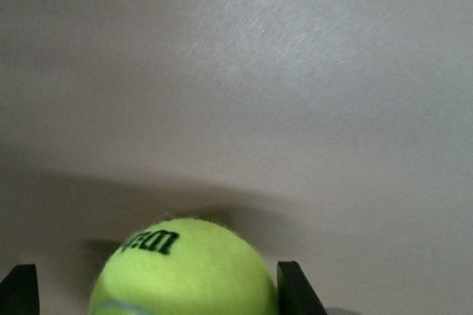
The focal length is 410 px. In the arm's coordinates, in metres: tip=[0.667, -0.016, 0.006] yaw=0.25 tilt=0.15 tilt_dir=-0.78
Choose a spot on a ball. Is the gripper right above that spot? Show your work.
Ball: pixel (185, 298)
Going straight down, the gripper lands at: (158, 271)
Error right in the image ~ 0.008 m
Error up in the image ~ 0.015 m (as if seen from straight overhead; perspective puts the point's pixel below the landing spot)
Image right, in the arm's axes = (cos(yaw), sin(yaw)) = (cos(0.25), sin(0.25)) = (0.969, 0.247)
Image up, in the arm's axes = (-sin(yaw), cos(yaw)) = (-0.247, 0.969)
Move = error right * image right + error up * image up = 0.008 * (0.969, 0.247) + 0.015 * (-0.247, 0.969) = (0.004, 0.017) m
Goal = tip + move = (0.667, -0.016) + (0.004, 0.017) = (0.671, 0.001) m
Distance to move = sqrt(0.004**2 + 0.017**2) = 0.017 m
Lined up (within 0.02 m)? 0.017 < 0.02, so yes
